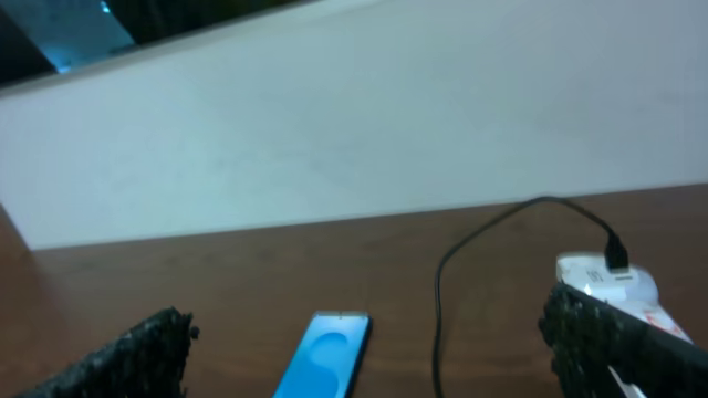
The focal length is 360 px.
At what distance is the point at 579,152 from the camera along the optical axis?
0.55 meters

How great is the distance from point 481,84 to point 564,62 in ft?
0.38

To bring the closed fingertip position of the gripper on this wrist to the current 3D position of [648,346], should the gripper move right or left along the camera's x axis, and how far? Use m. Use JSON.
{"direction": "right", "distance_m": 0.051}

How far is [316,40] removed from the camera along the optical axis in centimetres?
56.9

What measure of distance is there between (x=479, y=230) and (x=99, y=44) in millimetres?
819

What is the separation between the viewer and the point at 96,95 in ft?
2.27

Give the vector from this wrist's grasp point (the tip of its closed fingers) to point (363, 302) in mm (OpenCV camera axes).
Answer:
(16, 95, 349)

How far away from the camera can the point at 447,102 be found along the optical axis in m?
0.56

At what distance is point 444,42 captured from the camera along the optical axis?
53.2cm

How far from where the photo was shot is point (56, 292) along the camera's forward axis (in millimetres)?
645

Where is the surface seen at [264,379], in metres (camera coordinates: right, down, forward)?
(-0.087, 0.186, 0.364)

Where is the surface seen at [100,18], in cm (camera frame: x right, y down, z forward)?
(-50.1, -35.9, 71.0)

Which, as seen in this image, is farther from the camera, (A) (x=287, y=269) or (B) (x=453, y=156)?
(B) (x=453, y=156)

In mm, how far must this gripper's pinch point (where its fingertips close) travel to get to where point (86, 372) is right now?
57

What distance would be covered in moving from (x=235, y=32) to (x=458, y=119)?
39.3 cm

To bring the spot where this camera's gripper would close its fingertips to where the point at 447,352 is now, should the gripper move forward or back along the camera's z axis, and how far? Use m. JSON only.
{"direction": "forward", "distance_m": 0.256}

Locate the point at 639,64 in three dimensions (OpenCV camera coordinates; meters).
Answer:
(0.402, -0.185, 0.493)

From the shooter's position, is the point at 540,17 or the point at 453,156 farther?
the point at 453,156

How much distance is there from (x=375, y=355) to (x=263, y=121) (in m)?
0.44

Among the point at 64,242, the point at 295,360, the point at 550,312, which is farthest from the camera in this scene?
the point at 64,242

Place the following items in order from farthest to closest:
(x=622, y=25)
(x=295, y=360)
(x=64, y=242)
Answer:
(x=64, y=242)
(x=622, y=25)
(x=295, y=360)

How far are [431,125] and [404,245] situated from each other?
0.20m

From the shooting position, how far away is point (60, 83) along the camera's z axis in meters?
0.70

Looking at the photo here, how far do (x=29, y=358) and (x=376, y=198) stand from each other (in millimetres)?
552

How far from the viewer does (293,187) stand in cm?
67.9

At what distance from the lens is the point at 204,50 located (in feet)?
2.01

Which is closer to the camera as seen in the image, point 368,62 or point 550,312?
point 550,312
